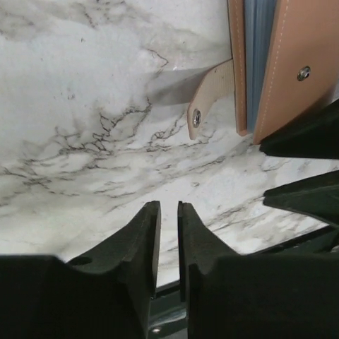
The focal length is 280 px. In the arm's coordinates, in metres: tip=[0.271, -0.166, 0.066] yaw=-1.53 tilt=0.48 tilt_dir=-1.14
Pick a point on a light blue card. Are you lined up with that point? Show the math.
Light blue card: at (261, 49)
Spot straight below the gripper: (138, 156)
Gap right in the image ≈ 0.072 m
Gap up in the image ≈ 0.064 m
Image right, in the arm's axes = (cos(yaw), sin(yaw)) = (cos(-1.53), sin(-1.53)) = (0.041, -0.999)
Image up, in the arm's axes = (-sin(yaw), cos(yaw)) = (0.999, 0.041)
Move = gap right * image right + gap up * image up = 0.072 * (0.041, -0.999) + 0.064 * (0.999, 0.041) = (0.067, -0.069) m
New position = tip + move = (0.271, -0.166) + (0.067, -0.069) = (0.338, -0.235) m
Length of the move = sqrt(0.067^2 + (-0.069)^2) = 0.096 m
Lined up (within 0.02 m)? 0.096 >= 0.02, so no
